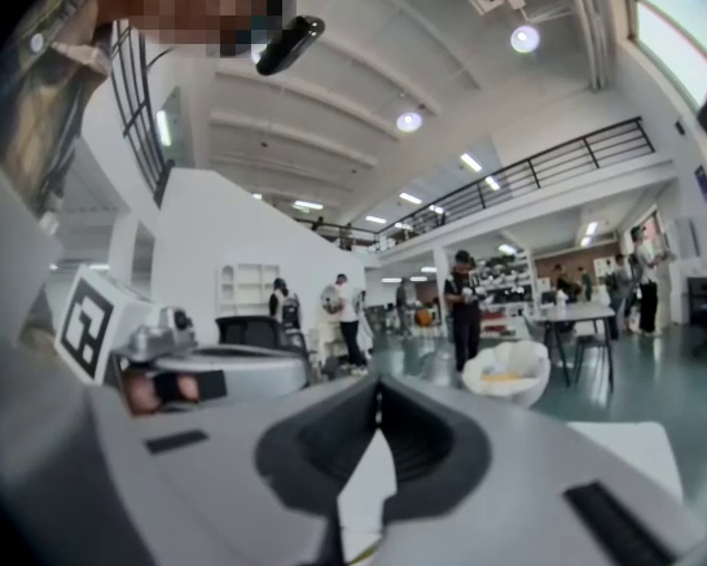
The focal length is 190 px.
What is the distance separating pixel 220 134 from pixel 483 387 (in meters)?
7.582

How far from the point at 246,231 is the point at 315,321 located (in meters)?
1.959

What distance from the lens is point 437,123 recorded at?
4152mm

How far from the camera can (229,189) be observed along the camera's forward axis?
3000 millimetres

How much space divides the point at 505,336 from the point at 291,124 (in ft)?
25.820

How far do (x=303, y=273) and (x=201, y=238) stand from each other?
5.825ft

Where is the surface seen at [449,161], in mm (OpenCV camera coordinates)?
(2823, -3718, 4872)

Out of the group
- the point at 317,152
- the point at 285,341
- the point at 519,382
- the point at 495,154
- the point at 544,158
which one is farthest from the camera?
the point at 317,152

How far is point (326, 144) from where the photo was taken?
515.5 cm

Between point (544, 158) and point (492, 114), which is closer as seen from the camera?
point (544, 158)

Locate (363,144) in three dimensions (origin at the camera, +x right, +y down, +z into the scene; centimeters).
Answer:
(21.0, -443.0, 547.3)

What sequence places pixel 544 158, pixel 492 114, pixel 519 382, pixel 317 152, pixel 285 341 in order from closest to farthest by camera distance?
pixel 285 341
pixel 519 382
pixel 544 158
pixel 492 114
pixel 317 152

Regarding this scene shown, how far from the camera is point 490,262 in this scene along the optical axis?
3433 mm

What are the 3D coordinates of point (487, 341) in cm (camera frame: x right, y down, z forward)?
(287.1, 128.5, 353.6)

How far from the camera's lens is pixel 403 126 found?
337.9 cm

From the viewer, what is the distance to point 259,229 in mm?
3191

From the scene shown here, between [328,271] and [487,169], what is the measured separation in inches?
235.15

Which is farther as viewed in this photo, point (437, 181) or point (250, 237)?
point (437, 181)

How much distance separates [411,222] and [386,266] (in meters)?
1.635

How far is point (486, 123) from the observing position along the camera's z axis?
315.6cm

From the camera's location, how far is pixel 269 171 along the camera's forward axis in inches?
237.93

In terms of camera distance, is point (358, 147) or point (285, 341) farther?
point (358, 147)

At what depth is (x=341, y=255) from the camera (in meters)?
4.189
